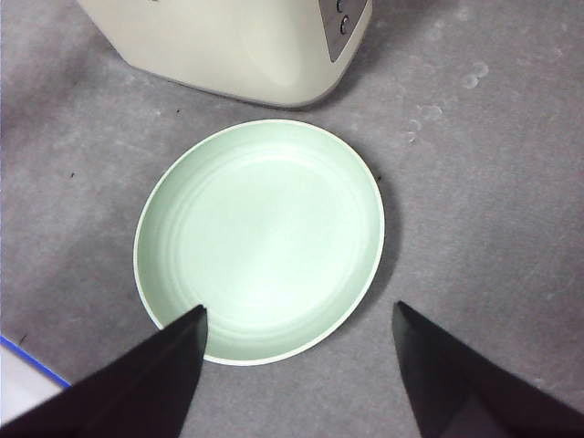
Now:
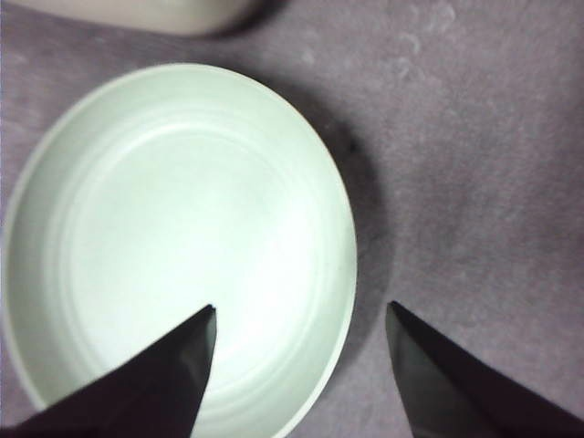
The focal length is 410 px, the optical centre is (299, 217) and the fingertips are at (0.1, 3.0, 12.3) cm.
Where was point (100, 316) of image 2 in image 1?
[197, 272]
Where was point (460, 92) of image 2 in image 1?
[444, 152]
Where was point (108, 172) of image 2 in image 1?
[216, 183]
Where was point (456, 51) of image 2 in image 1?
[442, 130]
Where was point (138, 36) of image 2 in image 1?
[244, 107]
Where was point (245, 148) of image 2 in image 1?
[311, 172]
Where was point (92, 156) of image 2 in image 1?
[207, 171]
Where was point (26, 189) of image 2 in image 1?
[160, 187]
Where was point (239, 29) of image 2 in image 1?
[311, 108]
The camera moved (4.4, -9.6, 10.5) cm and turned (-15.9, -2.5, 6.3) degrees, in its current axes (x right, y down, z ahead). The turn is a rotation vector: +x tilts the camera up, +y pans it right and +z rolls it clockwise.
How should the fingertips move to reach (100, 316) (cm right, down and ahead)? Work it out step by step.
Same point in image 1: (197, 272)
Lens distortion: small
Corrected for the turn = (197, 272) rotated by (15.9, 2.5, -6.3) degrees = (216, 168)
Disparity in y = 168 - 316 = -148 px
Pixels from centre = 168 - 217 = -49 px
Depth = (focal length · move down - pixels from centre · move ahead) / disparity = (410 · (-9.6) - (-49) · 10.5) / (-148) = (-3936 - (-514.5)) / (-148) = -3421.5 / (-148) = 23.1 cm
Right of the camera ≈ -11.1 cm
Down from the camera ≈ 5.5 cm
From the fingertips = (right, down, depth) - fingertips = (-11.1, 5.5, 23.1) - (0.1, 3.0, 12.3) = (-11.2, 2.5, 10.8) cm
Between the fingers? no
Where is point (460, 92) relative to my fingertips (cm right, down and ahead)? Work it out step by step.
Same point in image 1: (444, 152)
Lens distortion: small
Corrected for the turn = (444, 152) rotated by (15.9, 2.5, -6.3) degrees = (464, 5)
Disparity in y = 5 - 92 = -87 px
Pixels from centre = 5 - 217 = -212 px
Depth = (focal length · move down - pixels from centre · move ahead) / disparity = (410 · (-9.6) - (-212) · 10.5) / (-87) = (-3936 - (-2226)) / (-87) = -1710 / (-87) = 19.7 cm
Right of the camera = (x - centre x) · depth / focal length = (460 - 299) · 19.7 / 410 = 7.7 cm
Down from the camera = (y - centre y) · depth / focal length = (92 - 217) · 19.7 / 410 = -6.0 cm
From the fingertips = (right, down, depth) - fingertips = (7.7, -6.0, 19.7) - (0.1, 3.0, 12.3) = (7.6, -9.0, 7.4) cm
Between the fingers? no
